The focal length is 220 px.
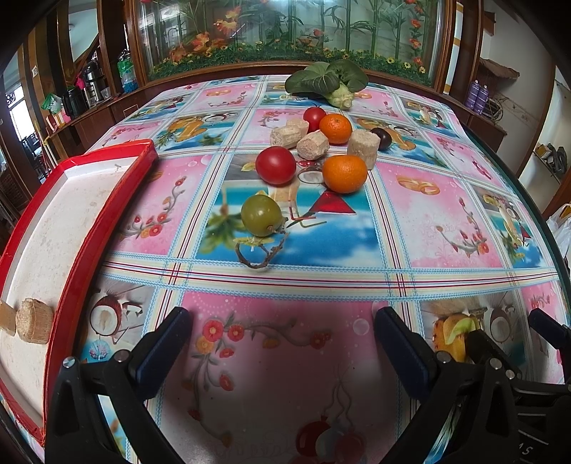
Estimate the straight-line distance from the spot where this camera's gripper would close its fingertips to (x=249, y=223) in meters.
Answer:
0.05

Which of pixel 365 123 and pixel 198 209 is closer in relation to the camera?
pixel 198 209

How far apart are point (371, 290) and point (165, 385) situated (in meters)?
0.13

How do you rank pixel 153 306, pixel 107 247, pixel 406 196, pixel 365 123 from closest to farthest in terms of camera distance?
pixel 153 306 < pixel 107 247 < pixel 406 196 < pixel 365 123

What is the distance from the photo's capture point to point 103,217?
0.12m

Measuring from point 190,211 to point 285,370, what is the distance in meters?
0.13

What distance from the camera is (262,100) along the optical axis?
1.064 feet

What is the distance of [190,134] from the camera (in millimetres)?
246

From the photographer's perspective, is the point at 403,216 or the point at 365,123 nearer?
the point at 403,216

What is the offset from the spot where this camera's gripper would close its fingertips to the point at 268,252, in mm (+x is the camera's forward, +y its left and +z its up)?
(6, 8, 31)

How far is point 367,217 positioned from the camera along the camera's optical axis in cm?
15.4

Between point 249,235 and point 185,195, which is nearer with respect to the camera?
point 249,235

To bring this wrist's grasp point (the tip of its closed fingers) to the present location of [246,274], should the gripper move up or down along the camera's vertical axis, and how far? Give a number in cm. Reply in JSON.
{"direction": "up", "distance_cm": 1.8}

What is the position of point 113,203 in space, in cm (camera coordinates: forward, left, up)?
(13.1, 13.1, 3.3)

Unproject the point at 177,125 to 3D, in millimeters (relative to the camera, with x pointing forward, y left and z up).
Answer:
(271, 160, 183)

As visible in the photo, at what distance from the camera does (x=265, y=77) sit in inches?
14.89

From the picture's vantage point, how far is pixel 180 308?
3.97 inches

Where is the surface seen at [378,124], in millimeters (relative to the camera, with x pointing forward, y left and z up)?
(271, -145, 183)

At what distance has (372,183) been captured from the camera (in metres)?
0.18

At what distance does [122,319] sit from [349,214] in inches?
6.81

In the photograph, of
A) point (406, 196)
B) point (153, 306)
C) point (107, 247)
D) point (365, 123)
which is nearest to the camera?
point (153, 306)

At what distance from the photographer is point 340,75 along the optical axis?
27.6cm

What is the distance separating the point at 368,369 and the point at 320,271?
6.3cm

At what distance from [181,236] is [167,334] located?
0.08 m

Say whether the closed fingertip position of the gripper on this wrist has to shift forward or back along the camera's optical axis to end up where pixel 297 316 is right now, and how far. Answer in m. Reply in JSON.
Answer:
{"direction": "back", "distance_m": 0.018}

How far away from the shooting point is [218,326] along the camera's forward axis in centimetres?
10.8

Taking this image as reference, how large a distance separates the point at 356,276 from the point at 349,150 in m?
0.12
